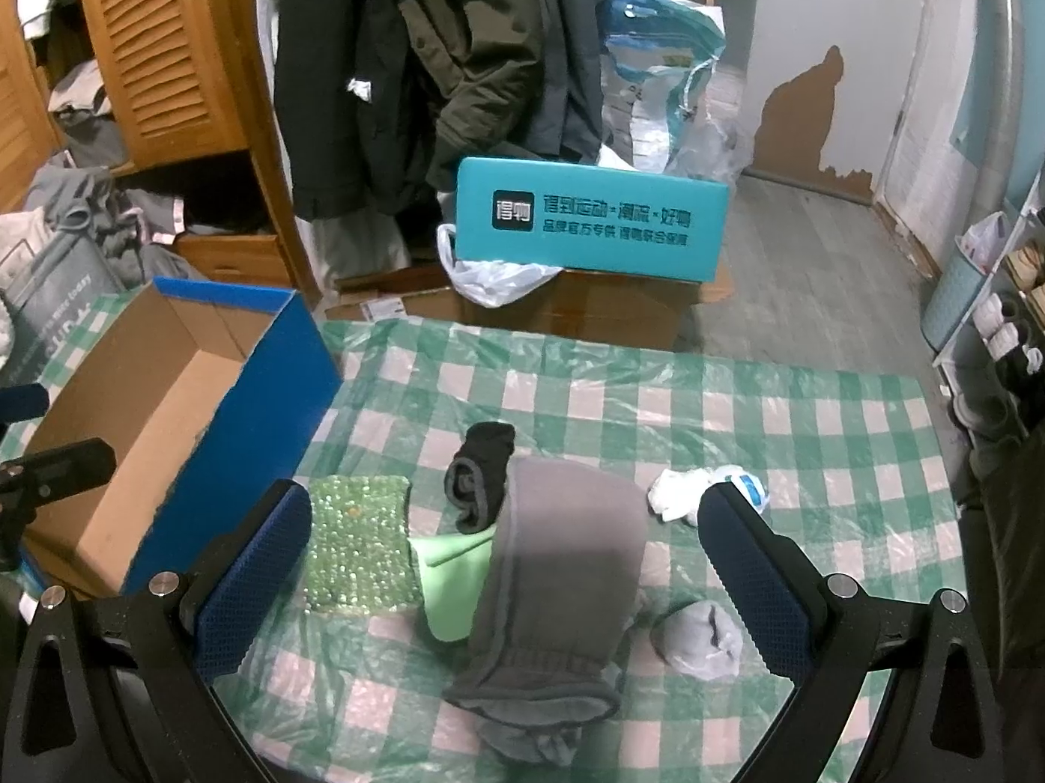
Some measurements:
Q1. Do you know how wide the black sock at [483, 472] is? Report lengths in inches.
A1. Roughly 1.7 in.

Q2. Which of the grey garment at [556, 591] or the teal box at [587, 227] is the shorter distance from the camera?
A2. The grey garment.

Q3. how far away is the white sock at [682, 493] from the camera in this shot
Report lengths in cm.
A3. Roughly 30.8 cm.

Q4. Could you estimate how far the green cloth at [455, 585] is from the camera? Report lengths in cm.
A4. Roughly 29.6 cm.

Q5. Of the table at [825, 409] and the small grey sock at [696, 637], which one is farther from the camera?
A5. The table.

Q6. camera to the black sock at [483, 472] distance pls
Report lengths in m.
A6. Roughly 0.307 m.

